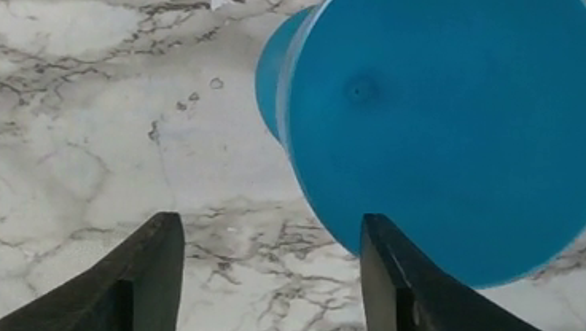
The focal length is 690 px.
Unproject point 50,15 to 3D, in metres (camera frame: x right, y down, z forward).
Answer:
(-0.107, -0.067, 0.303)

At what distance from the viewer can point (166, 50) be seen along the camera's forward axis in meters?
0.312

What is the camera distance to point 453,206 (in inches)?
7.92

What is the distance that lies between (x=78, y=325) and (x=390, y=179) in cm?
14.9

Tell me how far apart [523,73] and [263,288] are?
18.6cm

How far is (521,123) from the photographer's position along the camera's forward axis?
19.5 centimetres

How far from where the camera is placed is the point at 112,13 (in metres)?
0.306

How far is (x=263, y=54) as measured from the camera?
314 mm

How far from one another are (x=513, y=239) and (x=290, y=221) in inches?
6.48

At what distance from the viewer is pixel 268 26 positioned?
0.315 metres

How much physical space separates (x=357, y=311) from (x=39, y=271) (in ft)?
0.503

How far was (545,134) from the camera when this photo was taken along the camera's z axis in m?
0.187

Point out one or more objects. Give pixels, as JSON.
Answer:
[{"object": "blue wine glass", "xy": [456, 105]}]

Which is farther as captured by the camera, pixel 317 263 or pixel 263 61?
pixel 317 263

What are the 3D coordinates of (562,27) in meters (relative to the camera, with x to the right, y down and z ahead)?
(0.067, -0.034, 0.169)

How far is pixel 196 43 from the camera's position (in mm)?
312
